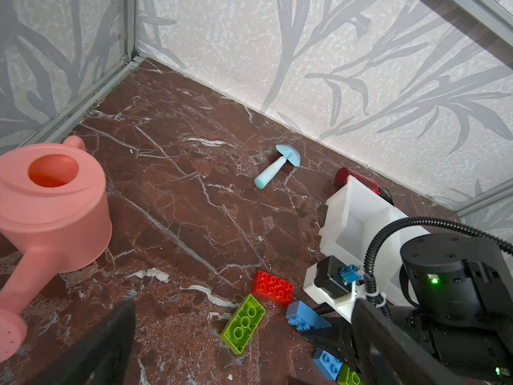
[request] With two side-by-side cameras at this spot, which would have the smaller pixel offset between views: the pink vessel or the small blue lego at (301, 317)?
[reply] The small blue lego.
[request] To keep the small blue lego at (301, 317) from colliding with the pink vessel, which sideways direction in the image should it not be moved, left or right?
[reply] Left.
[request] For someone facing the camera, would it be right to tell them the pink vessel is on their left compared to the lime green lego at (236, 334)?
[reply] No.
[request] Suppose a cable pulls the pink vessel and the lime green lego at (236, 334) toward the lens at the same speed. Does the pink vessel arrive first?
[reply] Yes.
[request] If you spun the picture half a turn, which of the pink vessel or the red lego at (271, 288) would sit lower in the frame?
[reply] The pink vessel.
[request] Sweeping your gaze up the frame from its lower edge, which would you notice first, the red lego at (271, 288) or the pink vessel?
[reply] The red lego.
